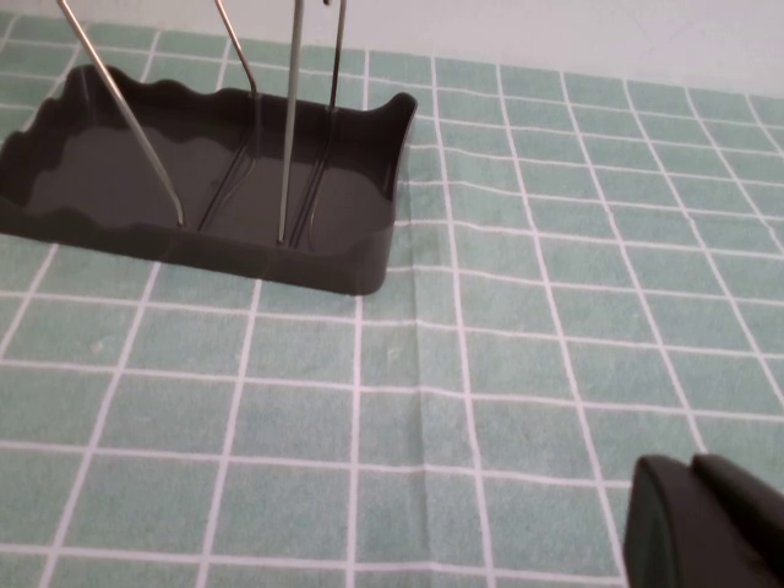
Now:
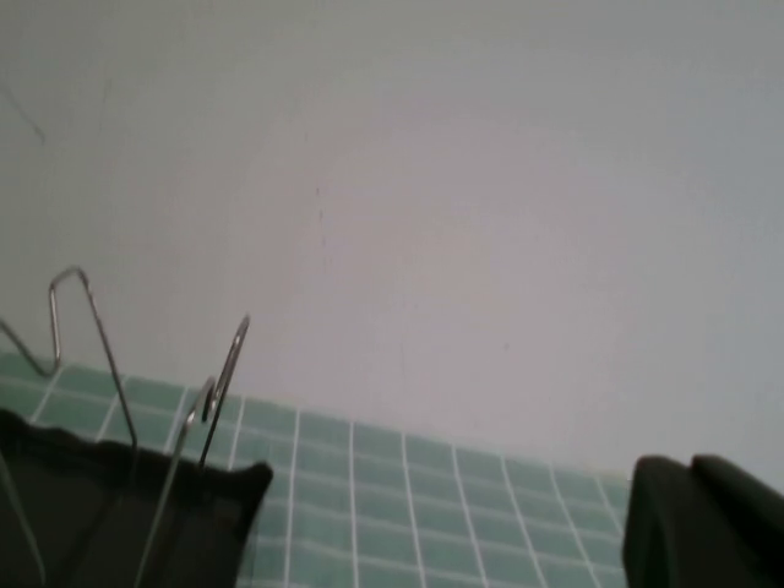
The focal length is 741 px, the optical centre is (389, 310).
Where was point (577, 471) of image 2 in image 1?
[780, 98]
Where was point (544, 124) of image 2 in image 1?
out of view
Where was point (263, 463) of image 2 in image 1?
[405, 94]
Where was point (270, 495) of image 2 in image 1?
[414, 139]
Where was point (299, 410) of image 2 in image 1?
[434, 56]
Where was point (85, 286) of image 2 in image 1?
out of view
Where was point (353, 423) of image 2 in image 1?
[500, 65]
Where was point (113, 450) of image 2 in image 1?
[232, 98]
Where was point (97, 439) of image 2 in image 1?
[214, 92]
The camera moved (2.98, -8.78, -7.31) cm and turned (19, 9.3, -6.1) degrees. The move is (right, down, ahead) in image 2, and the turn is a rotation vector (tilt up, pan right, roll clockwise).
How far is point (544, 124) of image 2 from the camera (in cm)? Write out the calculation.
Same point in image 1: out of view, so can't triangulate
Estimated depth ≈ 57.8 cm
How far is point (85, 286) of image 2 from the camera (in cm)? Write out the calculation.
Same point in image 1: out of view, so can't triangulate
Estimated depth ≈ 60.6 cm
